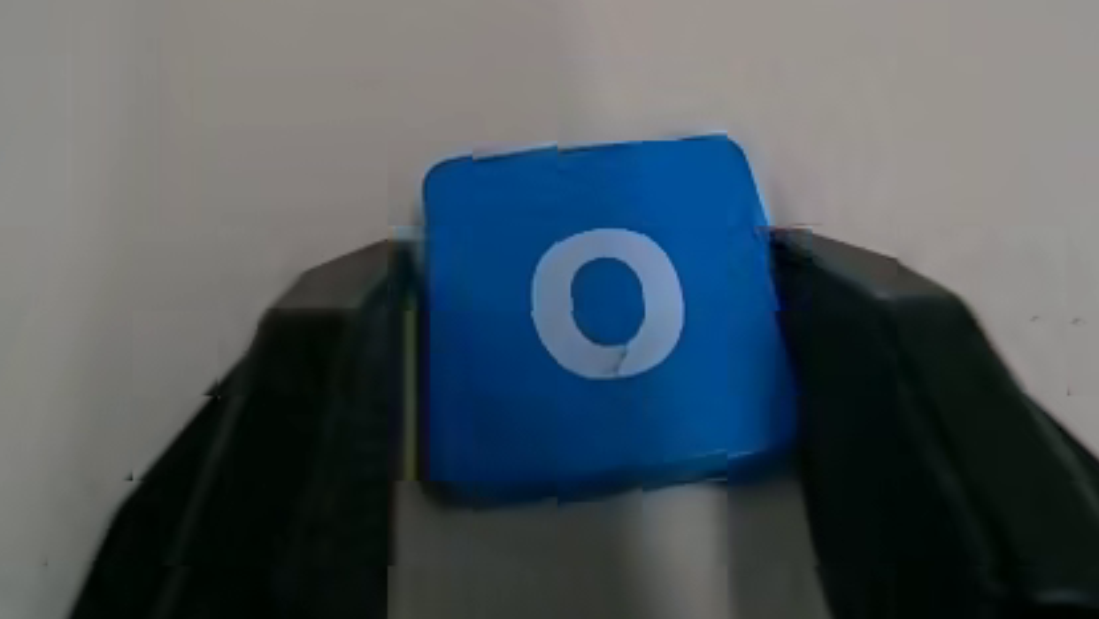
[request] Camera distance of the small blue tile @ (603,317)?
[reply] 94mm
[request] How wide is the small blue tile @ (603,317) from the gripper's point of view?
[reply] 32mm
